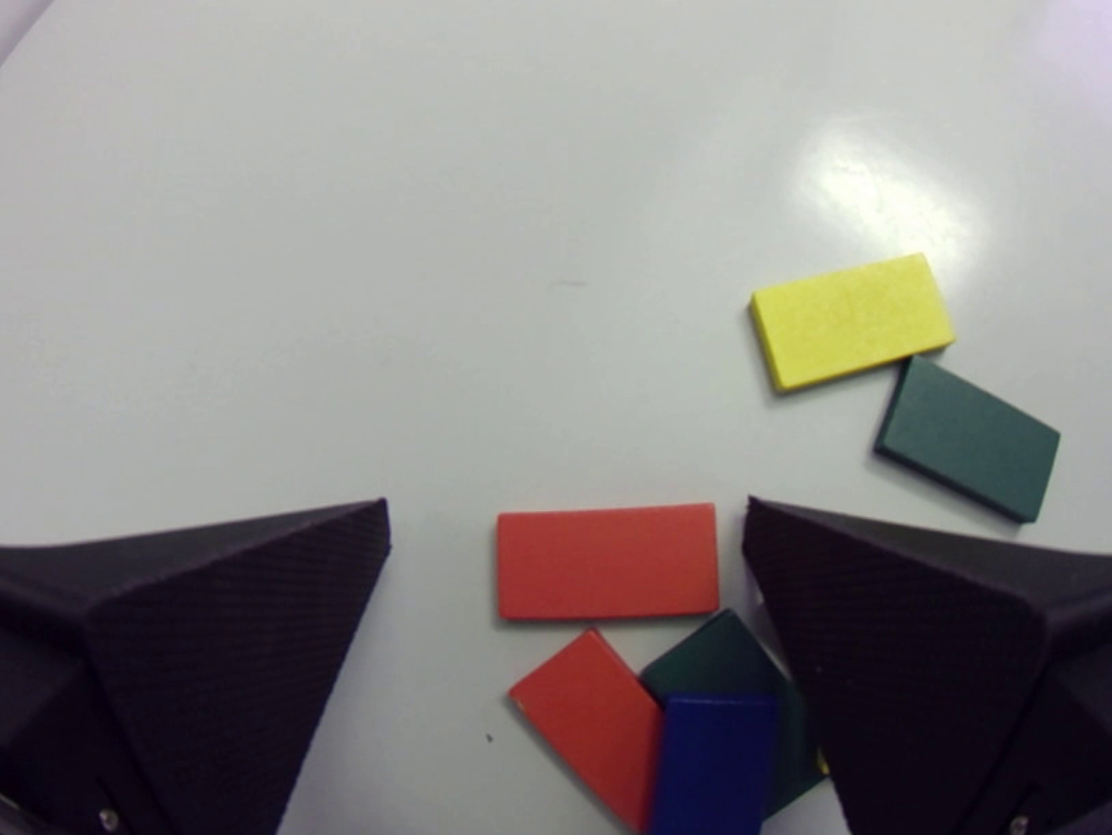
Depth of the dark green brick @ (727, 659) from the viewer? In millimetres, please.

Maybe 104 mm.

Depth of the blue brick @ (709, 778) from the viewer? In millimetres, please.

Maybe 91 mm.

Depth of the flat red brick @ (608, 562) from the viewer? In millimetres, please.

Maybe 112 mm.

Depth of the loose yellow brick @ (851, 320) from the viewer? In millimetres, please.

Maybe 116 mm.

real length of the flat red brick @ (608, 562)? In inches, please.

Approximately 1.7 in.

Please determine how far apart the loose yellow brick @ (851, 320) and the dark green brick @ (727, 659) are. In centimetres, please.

Just about 7.1 cm.

